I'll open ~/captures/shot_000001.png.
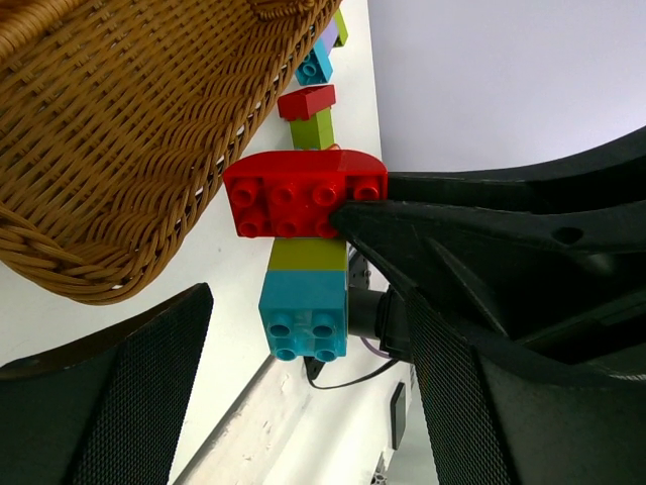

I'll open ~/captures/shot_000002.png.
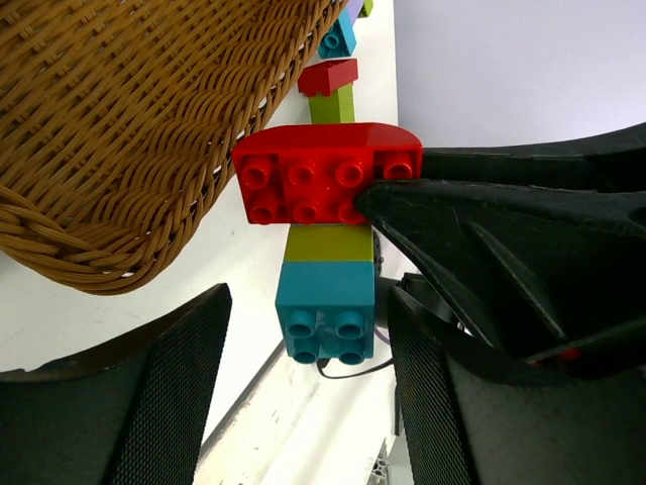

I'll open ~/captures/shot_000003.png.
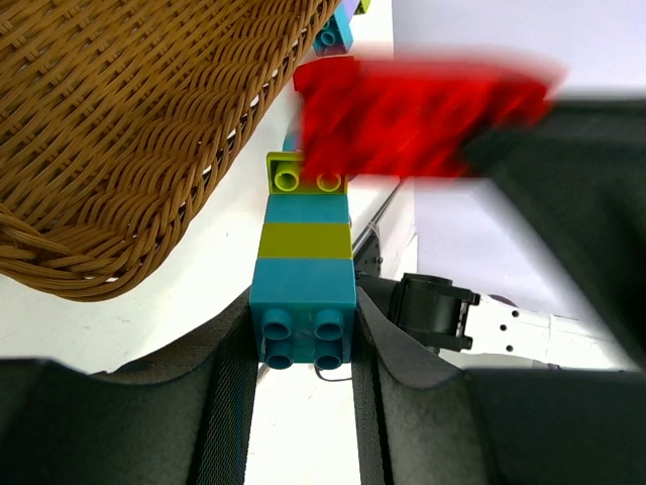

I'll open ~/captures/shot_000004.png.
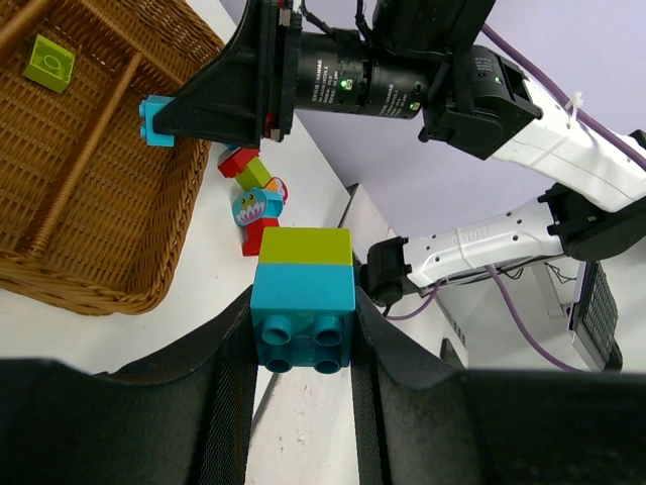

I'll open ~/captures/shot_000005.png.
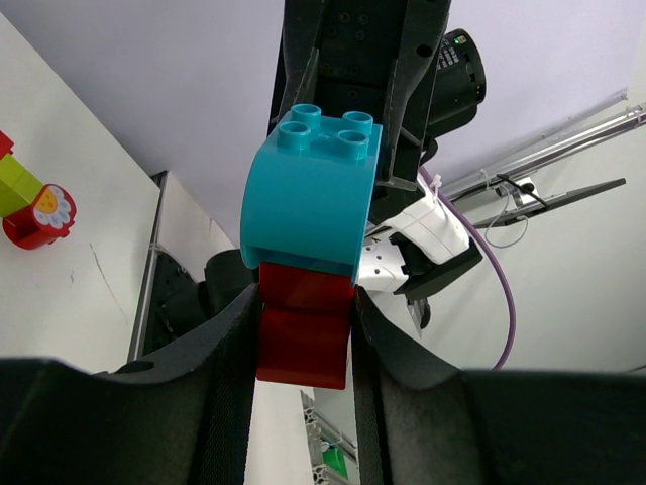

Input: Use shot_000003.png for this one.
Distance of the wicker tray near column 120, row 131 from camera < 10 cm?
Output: no
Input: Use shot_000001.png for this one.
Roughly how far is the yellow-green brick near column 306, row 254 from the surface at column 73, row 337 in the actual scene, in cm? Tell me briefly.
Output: The distance is about 15.2 cm.
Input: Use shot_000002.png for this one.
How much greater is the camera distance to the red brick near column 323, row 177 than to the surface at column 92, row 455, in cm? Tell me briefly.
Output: It's 6.7 cm farther away.
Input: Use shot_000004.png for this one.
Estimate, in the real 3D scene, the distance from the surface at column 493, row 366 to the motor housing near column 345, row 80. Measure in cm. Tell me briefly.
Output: Looks like 119.0 cm.
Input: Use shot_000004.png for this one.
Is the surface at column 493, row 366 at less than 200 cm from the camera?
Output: yes
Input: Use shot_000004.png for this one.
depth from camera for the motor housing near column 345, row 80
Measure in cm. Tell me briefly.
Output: Depth: 28.6 cm.
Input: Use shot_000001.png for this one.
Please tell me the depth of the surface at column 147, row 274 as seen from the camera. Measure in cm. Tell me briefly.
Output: Roughly 18.4 cm.
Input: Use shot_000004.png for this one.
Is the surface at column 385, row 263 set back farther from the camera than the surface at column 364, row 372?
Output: yes
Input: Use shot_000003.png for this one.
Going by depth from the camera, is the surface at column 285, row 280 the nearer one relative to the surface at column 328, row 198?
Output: yes
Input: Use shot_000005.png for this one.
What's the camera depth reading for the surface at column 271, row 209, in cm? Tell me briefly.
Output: About 9.7 cm.
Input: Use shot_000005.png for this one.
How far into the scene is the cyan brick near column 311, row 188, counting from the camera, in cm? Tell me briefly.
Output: 9.7 cm, roughly.
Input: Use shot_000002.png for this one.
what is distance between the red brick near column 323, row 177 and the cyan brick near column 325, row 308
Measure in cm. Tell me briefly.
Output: About 4.3 cm apart.
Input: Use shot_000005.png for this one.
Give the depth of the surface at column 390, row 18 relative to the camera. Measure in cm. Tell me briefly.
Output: I'd estimate 19.8 cm.
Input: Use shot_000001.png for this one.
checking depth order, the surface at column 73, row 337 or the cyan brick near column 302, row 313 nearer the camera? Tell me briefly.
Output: The cyan brick near column 302, row 313, I think.
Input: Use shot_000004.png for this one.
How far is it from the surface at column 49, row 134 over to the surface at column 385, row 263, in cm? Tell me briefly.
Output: approx 42.7 cm
